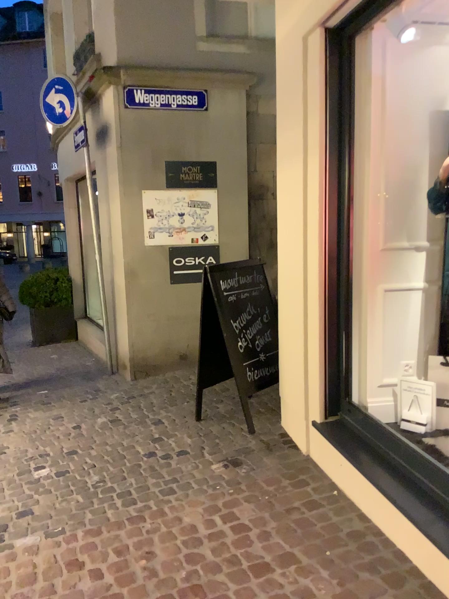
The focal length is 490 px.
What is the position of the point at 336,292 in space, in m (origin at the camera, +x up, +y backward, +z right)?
(0.00, -2.89, 0.66)

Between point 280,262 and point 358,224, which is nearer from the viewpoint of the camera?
point 358,224

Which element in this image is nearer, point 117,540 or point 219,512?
point 117,540

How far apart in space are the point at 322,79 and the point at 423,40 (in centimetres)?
56

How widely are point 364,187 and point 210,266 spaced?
1.38 meters

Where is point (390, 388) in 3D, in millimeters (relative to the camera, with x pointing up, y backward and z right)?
(-552, -2861, 967)

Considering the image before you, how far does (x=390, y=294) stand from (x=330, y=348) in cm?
47

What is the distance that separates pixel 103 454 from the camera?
337cm

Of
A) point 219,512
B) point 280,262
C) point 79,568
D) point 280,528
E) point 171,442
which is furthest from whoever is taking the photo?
point 171,442

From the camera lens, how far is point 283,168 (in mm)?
2959

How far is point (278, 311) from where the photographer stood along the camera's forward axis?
128 inches

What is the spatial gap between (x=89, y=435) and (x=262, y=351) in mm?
1455

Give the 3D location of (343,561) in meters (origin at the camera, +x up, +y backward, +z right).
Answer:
(-1.13, -2.08, 0.51)

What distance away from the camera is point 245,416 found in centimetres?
352

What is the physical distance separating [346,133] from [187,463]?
2206mm

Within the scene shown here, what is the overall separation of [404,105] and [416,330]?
127cm

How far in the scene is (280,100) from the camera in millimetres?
2914

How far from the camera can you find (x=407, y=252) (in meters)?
2.84

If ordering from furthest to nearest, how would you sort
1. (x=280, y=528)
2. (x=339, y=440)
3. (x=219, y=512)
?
(x=339, y=440), (x=219, y=512), (x=280, y=528)

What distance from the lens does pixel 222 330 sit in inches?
140

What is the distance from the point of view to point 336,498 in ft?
8.46

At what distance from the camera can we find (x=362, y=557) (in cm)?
210

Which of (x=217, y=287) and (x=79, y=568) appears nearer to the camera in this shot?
(x=79, y=568)
